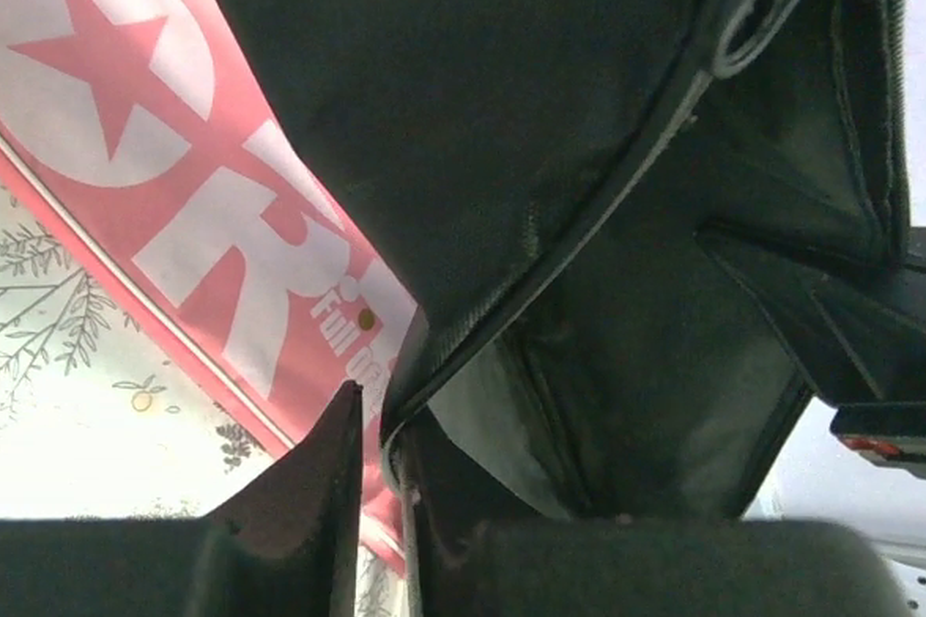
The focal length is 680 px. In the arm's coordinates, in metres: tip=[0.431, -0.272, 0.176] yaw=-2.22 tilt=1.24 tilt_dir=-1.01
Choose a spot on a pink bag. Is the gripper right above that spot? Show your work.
Pink bag: at (131, 161)
Where the gripper would land: (83, 418)
Offset right in the image ≈ 0.000 m
Offset up in the image ≈ 0.101 m
Image right, in the arm's axes = (cos(yaw), sin(yaw)) = (cos(-2.22), sin(-2.22)) = (-0.605, -0.797)
Image up, in the arm's axes = (-sin(yaw), cos(yaw)) = (0.797, -0.605)
Move = offset right × image right + offset up × image up = 0.000 × (-0.605, -0.797) + 0.101 × (0.797, -0.605) = (0.080, -0.061) m
Target = tip + move = (0.431, -0.272) + (0.080, -0.061) = (0.511, -0.333) m
Length of the move = √(0.080² + (-0.061)²) = 0.101 m
Lined up (within 0.02 m)? 0.101 ≥ 0.02, so no
